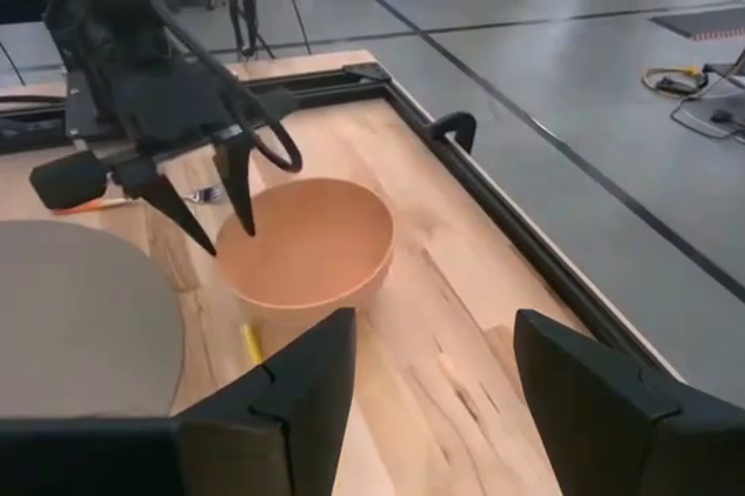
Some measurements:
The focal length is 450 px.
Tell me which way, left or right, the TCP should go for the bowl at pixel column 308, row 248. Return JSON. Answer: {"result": "left"}
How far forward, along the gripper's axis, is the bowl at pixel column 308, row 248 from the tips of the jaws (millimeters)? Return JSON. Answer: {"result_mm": 317}
